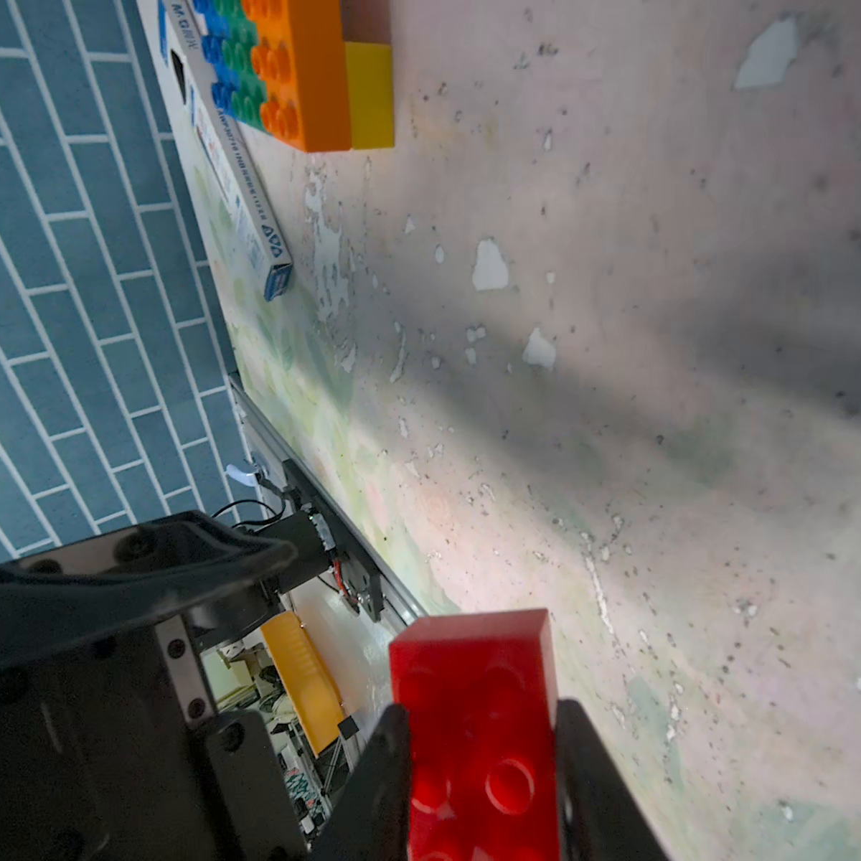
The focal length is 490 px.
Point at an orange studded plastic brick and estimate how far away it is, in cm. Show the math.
Pixel: (299, 52)
Edges: (260, 79), (345, 69)
Size in pixels = sqrt((345 - 260)^2 + (79 - 69)^2) = 86 px
Actual size ≈ 3.1 cm
Distance from the camera = focal length * actual size / size in pixels = 490 * 3.1 / 86 = 17.7 cm
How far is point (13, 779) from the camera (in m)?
0.11
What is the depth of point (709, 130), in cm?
11.0
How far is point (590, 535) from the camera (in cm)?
18.5
